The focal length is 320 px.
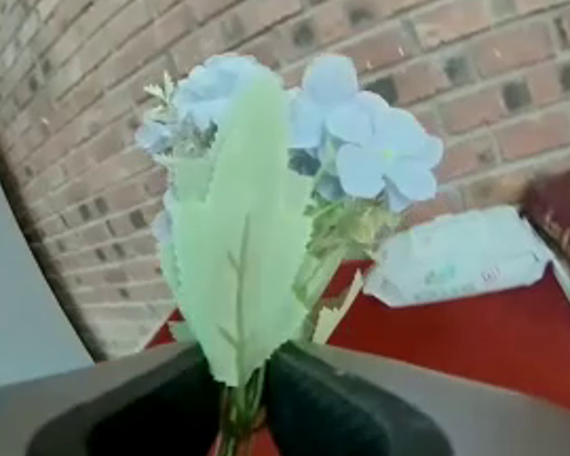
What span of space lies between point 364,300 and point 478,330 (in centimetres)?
14.5

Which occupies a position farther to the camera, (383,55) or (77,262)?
(77,262)

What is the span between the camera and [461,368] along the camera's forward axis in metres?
0.274

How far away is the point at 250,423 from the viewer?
0.105 m

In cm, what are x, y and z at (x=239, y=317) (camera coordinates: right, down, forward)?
(-1.3, 2.6, 9.2)

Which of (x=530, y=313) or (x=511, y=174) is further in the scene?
(x=511, y=174)

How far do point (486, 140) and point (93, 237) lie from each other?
0.837m

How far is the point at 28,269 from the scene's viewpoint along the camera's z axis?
2.413 feet

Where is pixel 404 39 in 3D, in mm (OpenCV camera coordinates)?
(162, -241, 367)

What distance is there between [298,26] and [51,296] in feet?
3.083

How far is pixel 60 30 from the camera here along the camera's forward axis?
1.635 ft

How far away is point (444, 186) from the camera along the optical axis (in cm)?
43.6

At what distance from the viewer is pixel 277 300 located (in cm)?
9.4

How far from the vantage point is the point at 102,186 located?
64.1 cm

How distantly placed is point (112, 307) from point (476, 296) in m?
0.859

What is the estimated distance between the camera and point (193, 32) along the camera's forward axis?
0.437 metres

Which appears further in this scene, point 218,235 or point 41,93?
point 41,93

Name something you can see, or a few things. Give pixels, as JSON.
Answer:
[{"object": "flowers", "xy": [277, 161]}]
